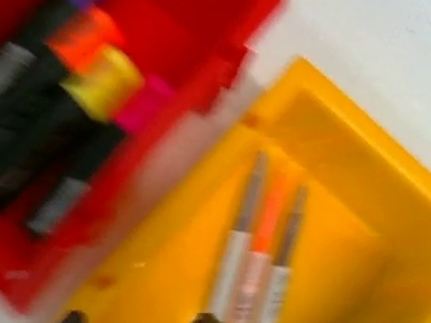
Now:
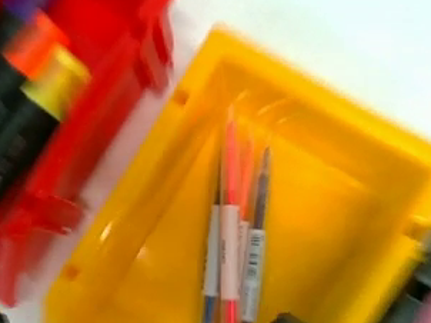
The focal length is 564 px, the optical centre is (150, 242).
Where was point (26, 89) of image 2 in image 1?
[66, 83]
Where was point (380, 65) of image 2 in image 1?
[413, 126]
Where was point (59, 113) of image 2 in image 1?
[103, 116]
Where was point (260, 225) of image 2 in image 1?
[284, 262]
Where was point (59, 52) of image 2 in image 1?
[111, 51]
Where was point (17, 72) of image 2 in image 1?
[64, 63]
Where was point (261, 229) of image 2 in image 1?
[285, 267]
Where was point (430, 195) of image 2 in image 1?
out of view
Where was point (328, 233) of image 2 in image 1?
[345, 281]
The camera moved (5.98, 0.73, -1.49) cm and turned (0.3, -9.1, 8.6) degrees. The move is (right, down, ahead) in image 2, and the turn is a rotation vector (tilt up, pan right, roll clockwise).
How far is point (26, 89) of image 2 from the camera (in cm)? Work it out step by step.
Match in image 1: (66, 83)
Lens distortion: small
Without the rotation = (66, 83) rotated by (-0.3, 9.1, -8.6) degrees = (134, 96)
Shift in x = 134 - 26 = 108 px
Pixels from centre = 134 - 150 = -16 px
Depth = (focal length * move right - pixels from centre * move ahead) / shift = (564 * 5.98 - (-16) * (-1.49)) / 108 = (3372.72 - 23.84) / 108 = 3348.88 / 108 = 31.0 cm
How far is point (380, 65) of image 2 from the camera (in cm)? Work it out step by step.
Match in image 1: (413, 126)
Lens distortion: small
Without the rotation = (413, 126) rotated by (-0.3, 9.1, -8.6) degrees = (508, 70)
Shift in x = 508 - 380 = 128 px
Pixels from centre = 508 - 150 = 358 px
Depth = (focal length * move right - pixels from centre * move ahead) / shift = (564 * 5.98 - 358 * (-1.49)) / 128 = (3372.72 - (-533.42)) / 128 = 3906.14 / 128 = 30.5 cm
